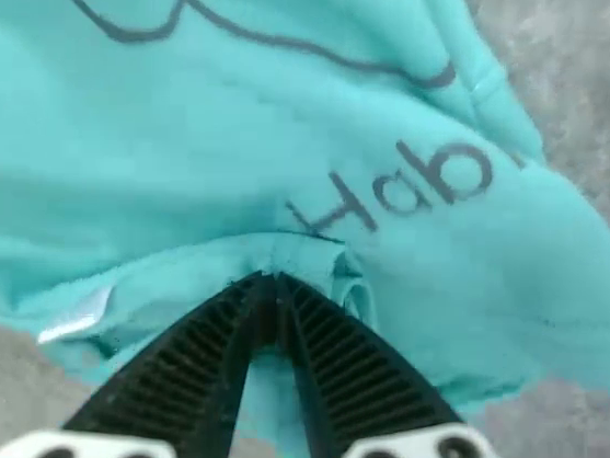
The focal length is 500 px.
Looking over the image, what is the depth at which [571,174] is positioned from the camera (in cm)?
12.9

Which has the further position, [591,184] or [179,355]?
[591,184]

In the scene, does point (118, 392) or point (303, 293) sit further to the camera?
point (303, 293)

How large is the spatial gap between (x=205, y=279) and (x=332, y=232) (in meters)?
0.036

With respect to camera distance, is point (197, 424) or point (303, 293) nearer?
point (197, 424)

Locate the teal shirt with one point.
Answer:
(234, 129)

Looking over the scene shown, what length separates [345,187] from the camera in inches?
4.99

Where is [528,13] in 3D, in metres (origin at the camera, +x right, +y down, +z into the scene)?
(0.049, -0.047, 0.109)

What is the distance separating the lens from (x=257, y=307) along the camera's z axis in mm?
120

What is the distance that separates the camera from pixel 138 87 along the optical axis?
118mm

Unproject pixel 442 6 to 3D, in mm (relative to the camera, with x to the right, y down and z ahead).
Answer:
(29, -48, 106)

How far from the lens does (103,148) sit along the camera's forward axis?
123mm

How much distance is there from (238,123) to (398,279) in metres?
0.060

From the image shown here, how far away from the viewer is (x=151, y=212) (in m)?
0.130

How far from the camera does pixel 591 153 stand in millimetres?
125

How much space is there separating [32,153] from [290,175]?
63 mm

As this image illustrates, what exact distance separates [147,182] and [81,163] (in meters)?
0.016

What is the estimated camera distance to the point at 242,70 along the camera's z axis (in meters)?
0.115
